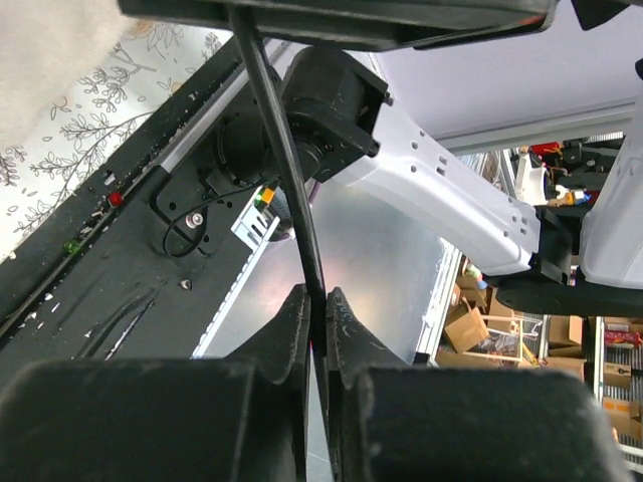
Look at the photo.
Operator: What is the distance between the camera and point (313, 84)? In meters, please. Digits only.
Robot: 0.262
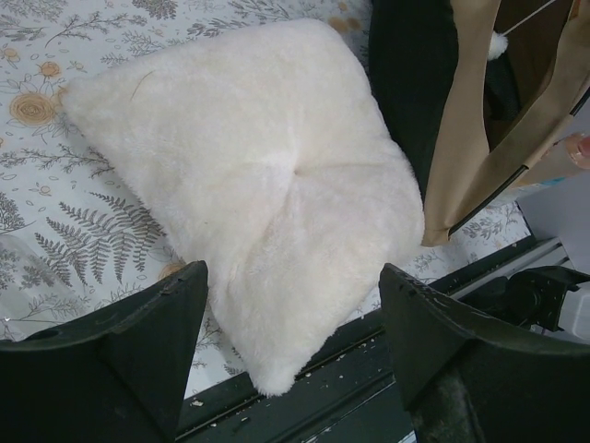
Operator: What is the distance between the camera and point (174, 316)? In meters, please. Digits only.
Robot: 0.109
